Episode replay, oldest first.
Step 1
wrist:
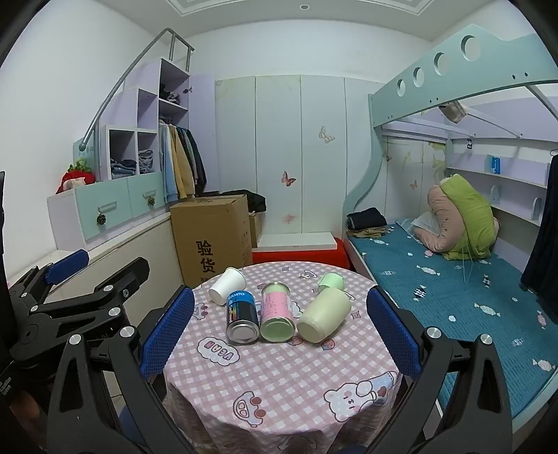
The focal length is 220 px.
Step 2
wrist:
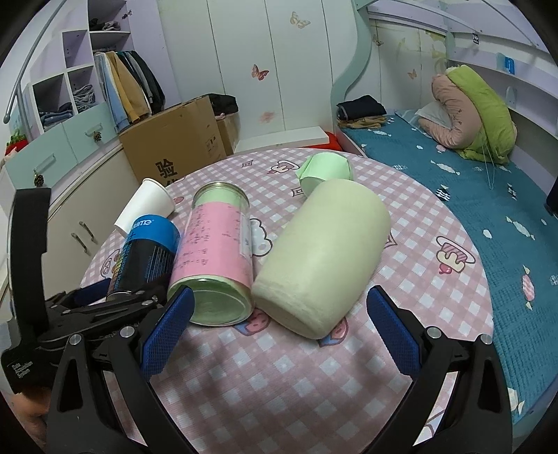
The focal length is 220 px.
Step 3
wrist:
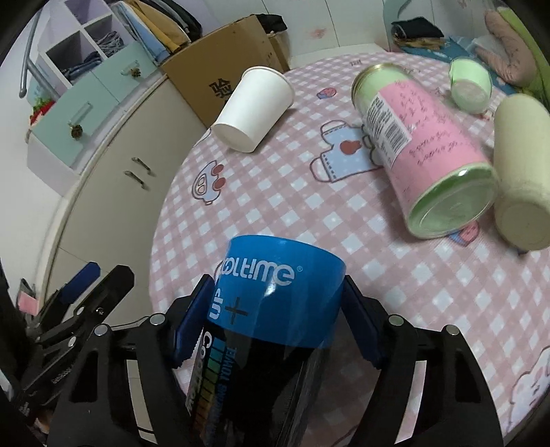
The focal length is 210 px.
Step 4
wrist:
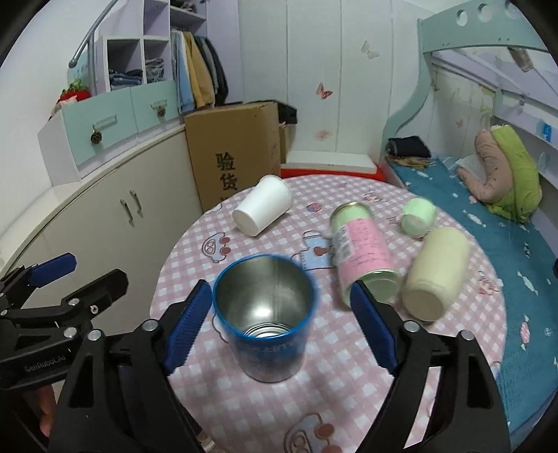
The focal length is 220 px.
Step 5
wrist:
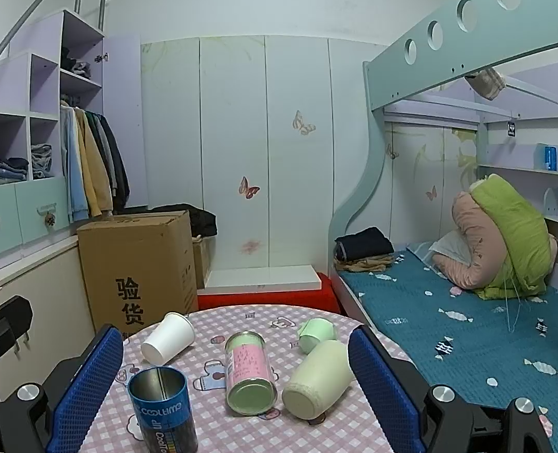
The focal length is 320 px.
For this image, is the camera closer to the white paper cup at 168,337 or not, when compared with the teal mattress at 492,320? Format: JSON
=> {"value": true}
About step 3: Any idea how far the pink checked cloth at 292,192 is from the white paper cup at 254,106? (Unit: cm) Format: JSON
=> {"value_cm": 10.2}
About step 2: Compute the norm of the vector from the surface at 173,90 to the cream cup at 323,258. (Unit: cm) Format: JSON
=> {"value_cm": 168.7}
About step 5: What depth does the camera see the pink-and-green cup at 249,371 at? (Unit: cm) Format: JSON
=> {"value_cm": 39.0}
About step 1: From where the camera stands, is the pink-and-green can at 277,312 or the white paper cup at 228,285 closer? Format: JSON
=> {"value": "pink-and-green can"}
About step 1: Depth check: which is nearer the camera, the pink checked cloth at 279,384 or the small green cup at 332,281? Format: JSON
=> {"value": "pink checked cloth"}
